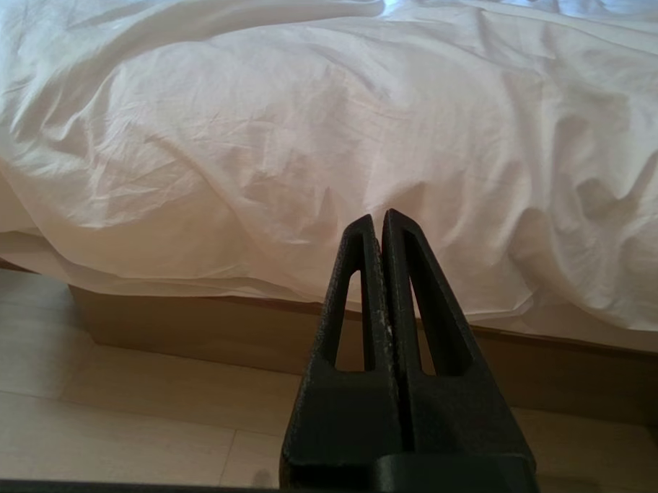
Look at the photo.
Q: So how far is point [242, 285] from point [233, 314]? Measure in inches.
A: 8.2 in.
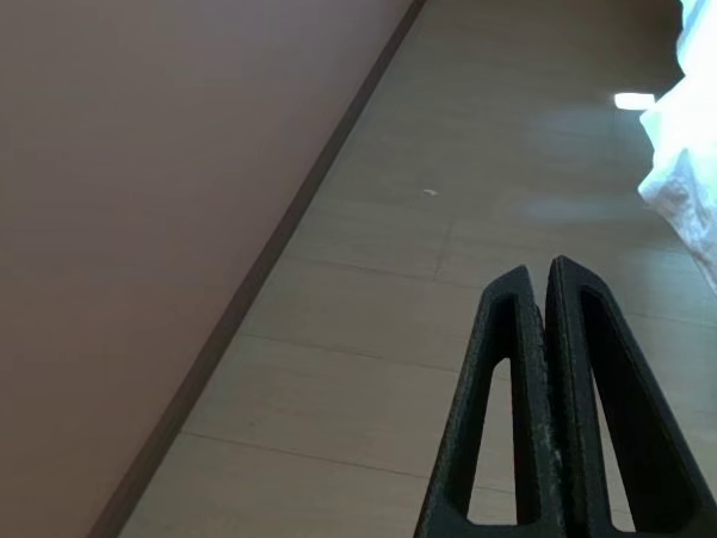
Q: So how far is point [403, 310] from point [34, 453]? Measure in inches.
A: 24.0 in.
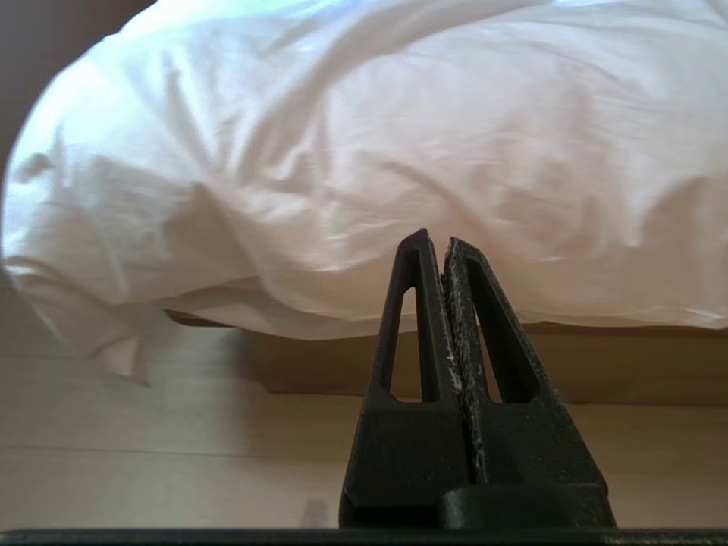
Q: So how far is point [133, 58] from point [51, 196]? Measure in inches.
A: 7.2 in.
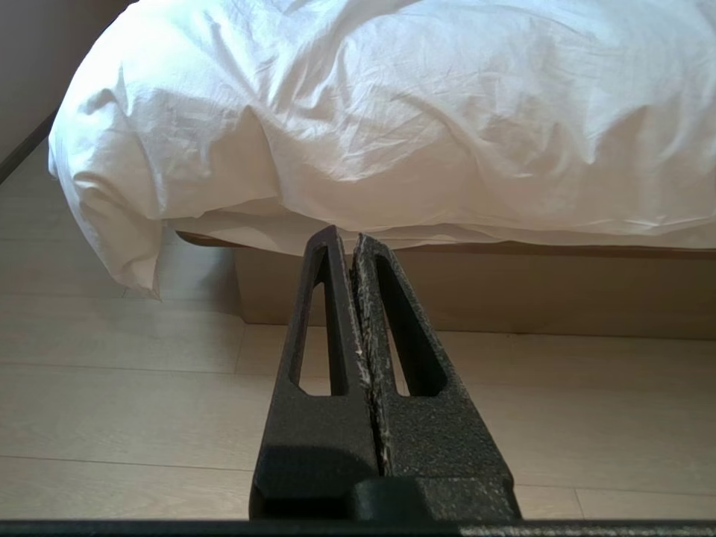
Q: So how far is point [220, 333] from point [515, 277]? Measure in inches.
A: 24.0 in.
